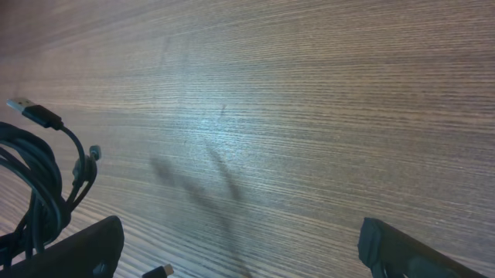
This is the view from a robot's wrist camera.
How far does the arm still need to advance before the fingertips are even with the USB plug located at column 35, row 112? It's 9.3 cm.
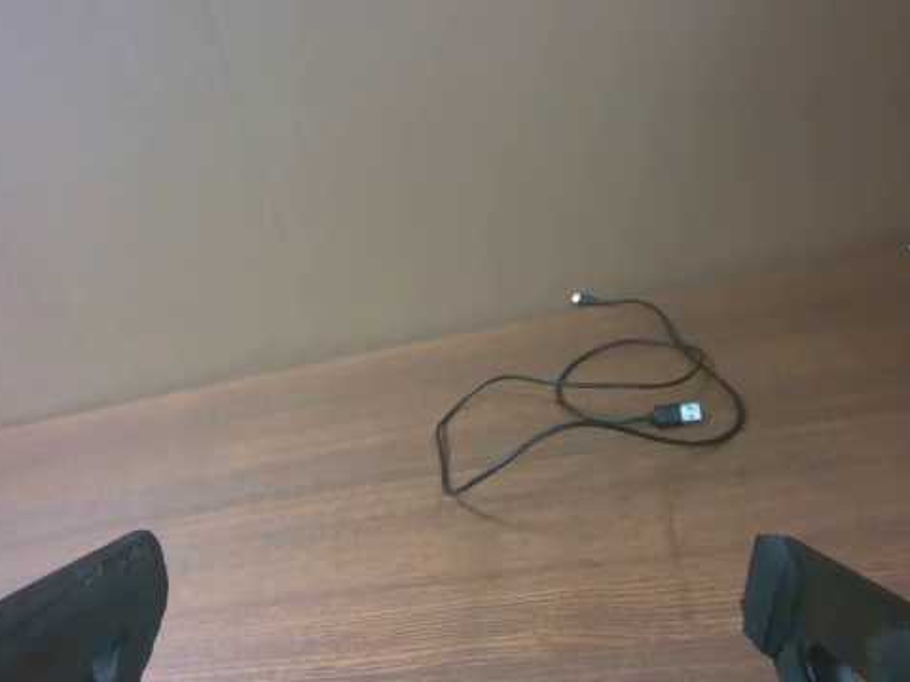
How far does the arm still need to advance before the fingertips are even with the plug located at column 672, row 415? It's 28.9 cm.
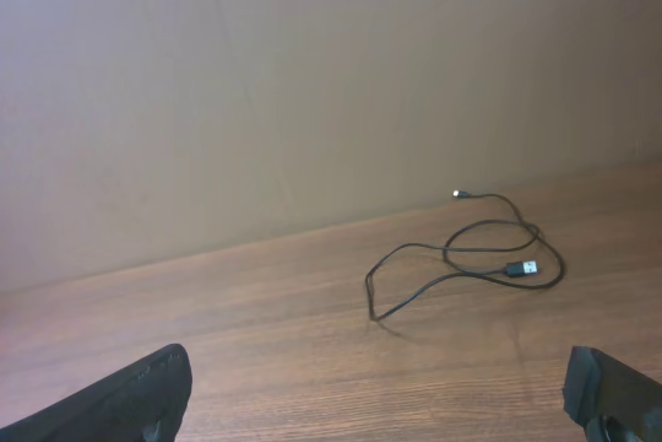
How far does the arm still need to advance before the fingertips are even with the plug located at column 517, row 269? It's 28.9 cm.
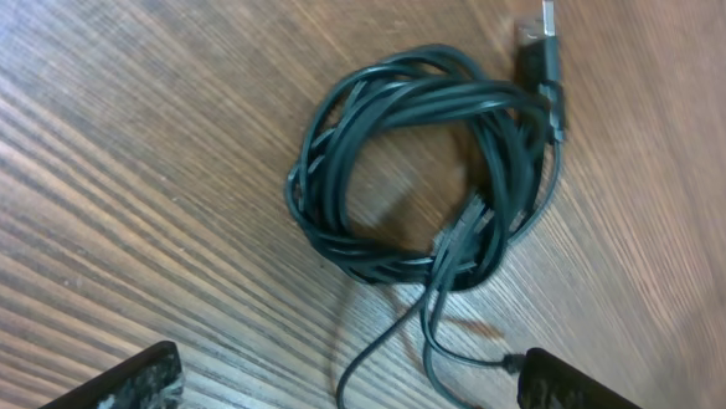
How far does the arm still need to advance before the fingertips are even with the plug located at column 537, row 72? It's 9.1 cm.
